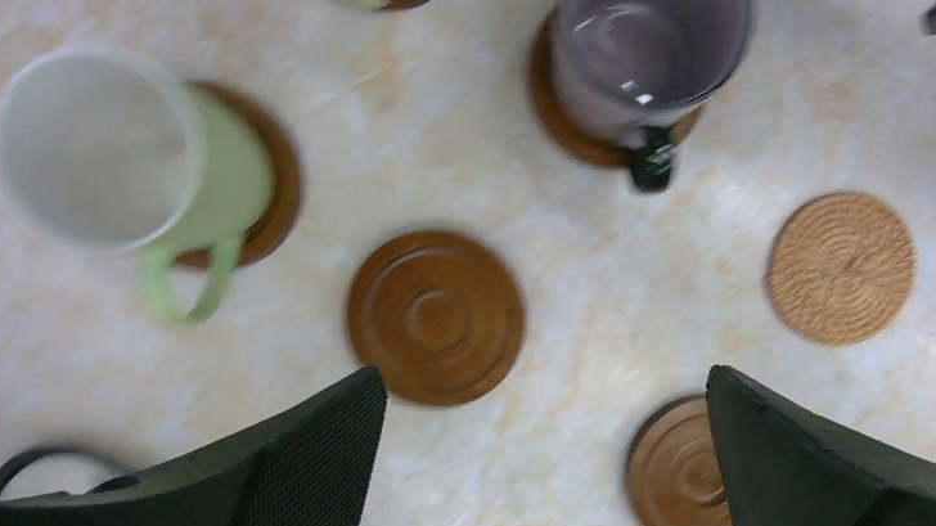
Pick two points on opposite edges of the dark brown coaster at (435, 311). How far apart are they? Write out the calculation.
True size ~ 10.9 cm
Edges: (374, 251), (499, 382)
Size in the image = sqrt((499 - 374)**2 + (382 - 251)**2) = 181 px
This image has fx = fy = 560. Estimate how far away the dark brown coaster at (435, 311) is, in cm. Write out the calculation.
Depth = focal length * true size / size in the image = 560 * 10.9 / 181 = 33.7 cm
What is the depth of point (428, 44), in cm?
33.2
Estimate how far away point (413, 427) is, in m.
0.35
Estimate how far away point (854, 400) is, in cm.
37.3
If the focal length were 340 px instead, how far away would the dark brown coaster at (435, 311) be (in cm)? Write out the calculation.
Depth = focal length * true size / size in the image = 340 * 10.9 / 181 = 20.5 cm
